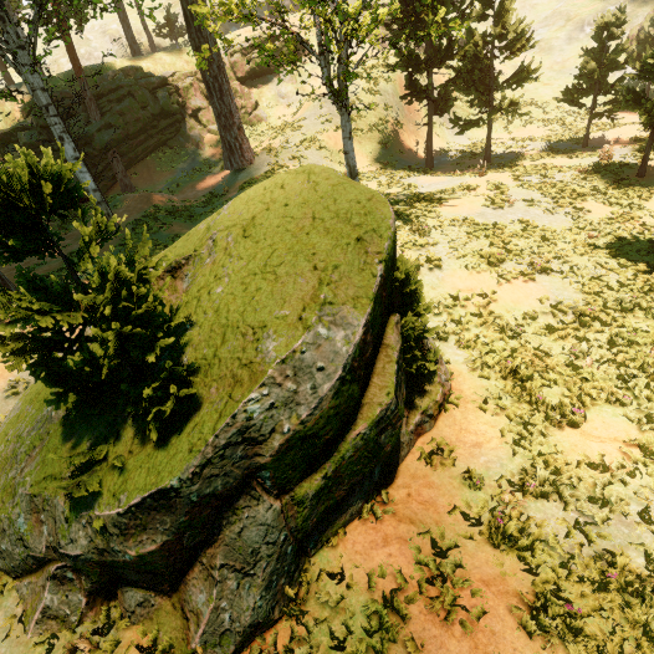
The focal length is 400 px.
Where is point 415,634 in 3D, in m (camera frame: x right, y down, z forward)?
(1.28, 4.46, 5.60)

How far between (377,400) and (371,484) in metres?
1.91

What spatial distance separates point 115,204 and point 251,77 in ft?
61.4

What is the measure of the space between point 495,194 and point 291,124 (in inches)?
699

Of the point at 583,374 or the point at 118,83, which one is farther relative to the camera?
the point at 118,83

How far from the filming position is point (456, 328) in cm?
1076

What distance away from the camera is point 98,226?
486 cm

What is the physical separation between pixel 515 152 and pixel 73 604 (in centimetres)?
2964

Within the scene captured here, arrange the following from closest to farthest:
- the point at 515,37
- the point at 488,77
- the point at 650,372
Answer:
the point at 650,372
the point at 515,37
the point at 488,77

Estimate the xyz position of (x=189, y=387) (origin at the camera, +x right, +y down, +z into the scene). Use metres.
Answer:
(-2.03, 0.90, 5.71)

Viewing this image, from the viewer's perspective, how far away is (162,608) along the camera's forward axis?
5978mm

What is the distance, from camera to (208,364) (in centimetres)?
575

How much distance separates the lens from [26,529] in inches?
241

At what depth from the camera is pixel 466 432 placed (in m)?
8.48

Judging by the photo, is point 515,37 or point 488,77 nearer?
point 515,37

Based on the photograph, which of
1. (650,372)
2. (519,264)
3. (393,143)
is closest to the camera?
(650,372)

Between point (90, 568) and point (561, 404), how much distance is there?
9201 millimetres

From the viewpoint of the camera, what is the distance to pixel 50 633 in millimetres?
5939

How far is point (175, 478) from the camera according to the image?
4.87 m

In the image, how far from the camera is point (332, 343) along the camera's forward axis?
5.33 meters

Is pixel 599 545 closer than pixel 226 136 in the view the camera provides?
Yes

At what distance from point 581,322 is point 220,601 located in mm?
10530

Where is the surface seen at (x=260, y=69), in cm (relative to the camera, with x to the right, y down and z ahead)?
(-576, -2188, 3483)
